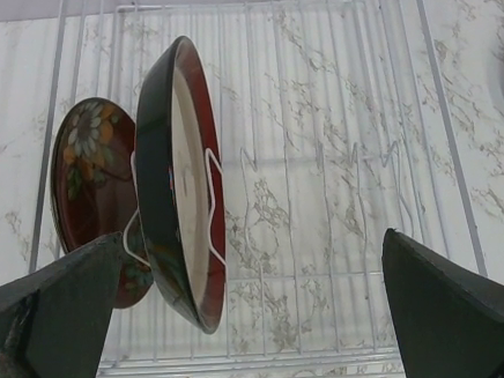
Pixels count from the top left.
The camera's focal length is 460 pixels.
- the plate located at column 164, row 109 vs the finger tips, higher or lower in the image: higher
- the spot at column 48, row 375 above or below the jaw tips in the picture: below
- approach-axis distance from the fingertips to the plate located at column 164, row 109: 0.100 m
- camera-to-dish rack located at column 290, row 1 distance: 0.524 m
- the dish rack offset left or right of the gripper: 0.044 m right
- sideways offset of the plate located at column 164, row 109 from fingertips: 0.045 m left
